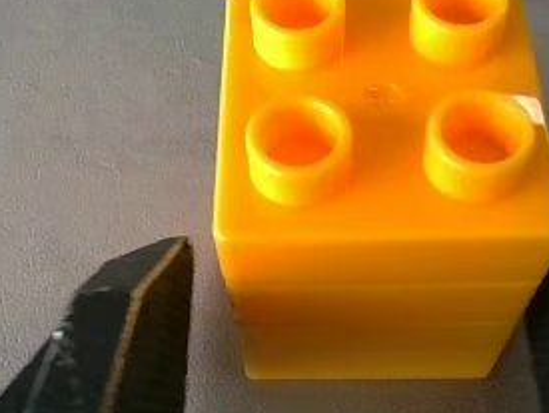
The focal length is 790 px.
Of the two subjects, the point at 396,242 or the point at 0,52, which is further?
the point at 0,52

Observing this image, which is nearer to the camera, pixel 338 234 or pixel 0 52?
pixel 338 234

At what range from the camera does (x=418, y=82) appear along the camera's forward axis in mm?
86

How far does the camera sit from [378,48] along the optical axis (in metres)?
0.089

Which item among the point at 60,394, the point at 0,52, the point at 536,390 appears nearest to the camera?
the point at 60,394

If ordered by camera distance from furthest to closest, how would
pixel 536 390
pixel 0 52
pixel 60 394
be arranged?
pixel 0 52 → pixel 536 390 → pixel 60 394

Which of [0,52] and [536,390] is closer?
[536,390]

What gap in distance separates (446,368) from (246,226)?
37mm

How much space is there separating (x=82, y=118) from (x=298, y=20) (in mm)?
47

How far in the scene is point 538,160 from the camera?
3.11 inches

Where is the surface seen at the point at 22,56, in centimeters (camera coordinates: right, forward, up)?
(-4.2, 13.1, 2.5)

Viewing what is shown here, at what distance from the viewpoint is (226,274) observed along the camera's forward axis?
8.3 centimetres

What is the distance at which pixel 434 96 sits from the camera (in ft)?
0.278

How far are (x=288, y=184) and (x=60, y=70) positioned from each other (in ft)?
0.220

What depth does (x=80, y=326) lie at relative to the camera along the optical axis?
0.075 meters

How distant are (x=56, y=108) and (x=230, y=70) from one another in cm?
4.7

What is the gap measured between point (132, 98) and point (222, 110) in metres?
0.043

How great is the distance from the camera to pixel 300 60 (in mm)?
87

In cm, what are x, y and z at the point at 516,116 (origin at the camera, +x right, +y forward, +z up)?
(2.4, 7.7, 0.9)

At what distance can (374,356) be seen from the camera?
3.79 inches

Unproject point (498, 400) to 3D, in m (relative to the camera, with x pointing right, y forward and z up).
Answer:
(0.028, 0.099, -0.024)

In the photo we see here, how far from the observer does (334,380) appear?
101 millimetres
